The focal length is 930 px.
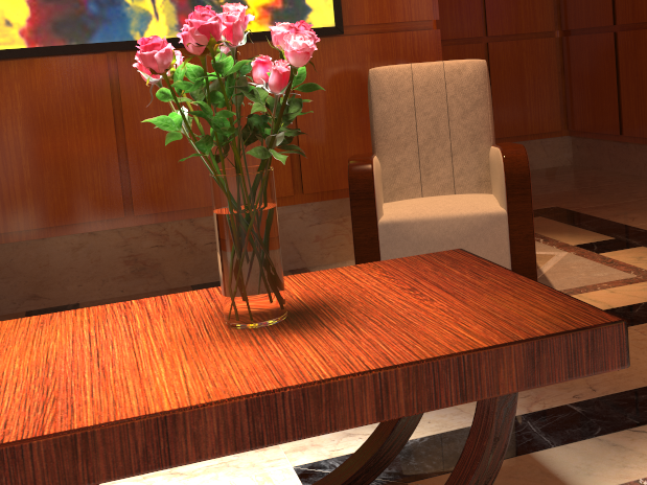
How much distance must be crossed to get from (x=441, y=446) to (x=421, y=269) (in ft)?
1.97

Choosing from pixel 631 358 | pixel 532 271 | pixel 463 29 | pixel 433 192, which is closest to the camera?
pixel 631 358

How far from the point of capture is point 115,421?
1.37 meters

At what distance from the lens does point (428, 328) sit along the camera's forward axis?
1.63 m

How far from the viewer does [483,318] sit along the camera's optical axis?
5.44 ft

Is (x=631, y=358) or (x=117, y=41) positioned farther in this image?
(x=117, y=41)

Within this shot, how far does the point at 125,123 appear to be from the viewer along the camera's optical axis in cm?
429

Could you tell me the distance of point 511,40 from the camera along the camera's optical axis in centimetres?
706

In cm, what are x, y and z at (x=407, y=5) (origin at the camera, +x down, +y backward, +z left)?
(-118, -453, -41)

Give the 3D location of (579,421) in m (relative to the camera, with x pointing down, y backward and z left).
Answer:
(0.48, -2.49, -0.68)

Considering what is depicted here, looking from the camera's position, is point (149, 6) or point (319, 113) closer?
point (149, 6)

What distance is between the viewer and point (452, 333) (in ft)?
5.21

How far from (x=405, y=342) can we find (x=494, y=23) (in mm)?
5830

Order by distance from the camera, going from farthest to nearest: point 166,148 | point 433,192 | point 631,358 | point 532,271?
point 166,148 > point 433,192 > point 532,271 > point 631,358

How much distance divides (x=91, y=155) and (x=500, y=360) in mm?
3131

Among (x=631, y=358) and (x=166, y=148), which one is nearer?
(x=631, y=358)

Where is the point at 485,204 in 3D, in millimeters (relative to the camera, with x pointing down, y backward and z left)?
(-155, -3785, -667)

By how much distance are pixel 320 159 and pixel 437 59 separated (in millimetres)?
797

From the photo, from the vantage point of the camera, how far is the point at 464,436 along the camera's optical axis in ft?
8.15

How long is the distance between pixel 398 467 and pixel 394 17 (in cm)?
274

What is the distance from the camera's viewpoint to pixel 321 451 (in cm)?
250

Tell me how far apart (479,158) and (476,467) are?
2534mm

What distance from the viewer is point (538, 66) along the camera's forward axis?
23.4 feet
